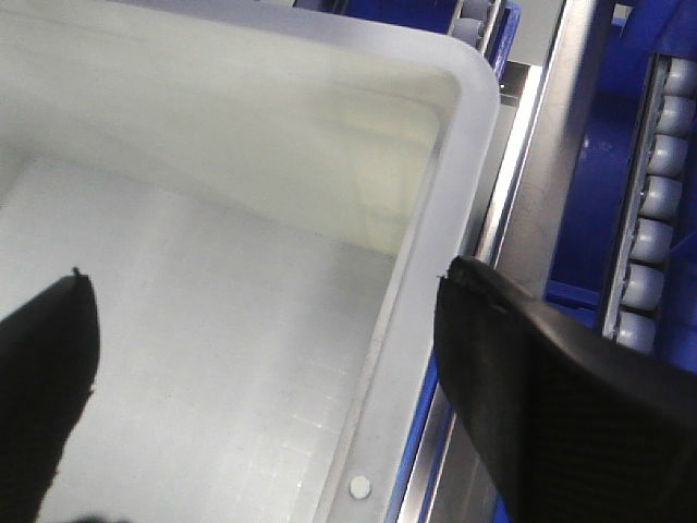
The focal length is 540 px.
**Locate any white rollers and estimate the distance from the camera (inches).**
<653, 218>, 16.5 in

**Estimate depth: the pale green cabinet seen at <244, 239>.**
There isn't a pale green cabinet in this view.

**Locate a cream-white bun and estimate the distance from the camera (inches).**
This photo doesn't show any cream-white bun.

**Compute the norm of the vector from point <445, 362> to point <178, 343>.**
11.9 in

